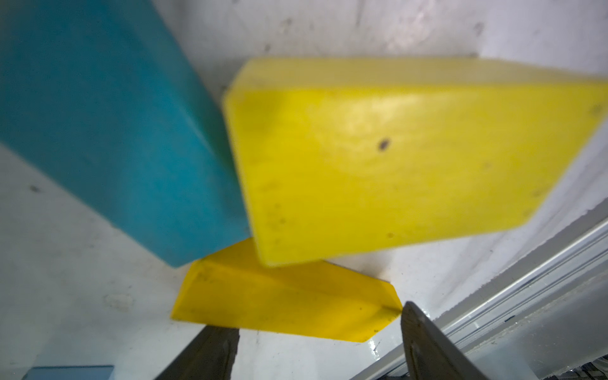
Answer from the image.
The camera sees pixel (62, 262) at a depth of 64 mm.
The front-to-back separation from pixel (189, 363) back to pixel (341, 307) is 22 mm.
Measured point to point, pixel (167, 330) and pixel (338, 337) are 77 mm apart.
The estimated depth of pixel (220, 78) from the camera is 44 mm.
The distance from the camera to pixel (167, 330) comes out to 95 mm.
Seen from the camera, pixel (324, 282) lies at a depth of 82 mm.
The distance from the camera to pixel (338, 337) comes out to 99 mm.
